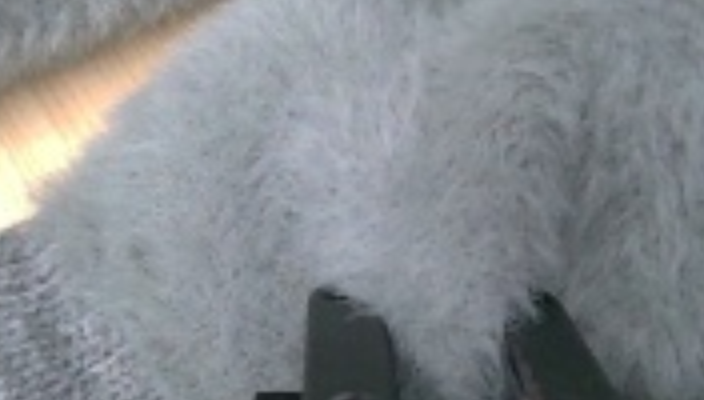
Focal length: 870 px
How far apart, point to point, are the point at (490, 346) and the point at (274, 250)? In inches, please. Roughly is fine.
1 in
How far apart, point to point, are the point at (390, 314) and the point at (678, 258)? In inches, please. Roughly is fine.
1 in
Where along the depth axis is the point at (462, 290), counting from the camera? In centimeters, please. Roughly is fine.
8 cm
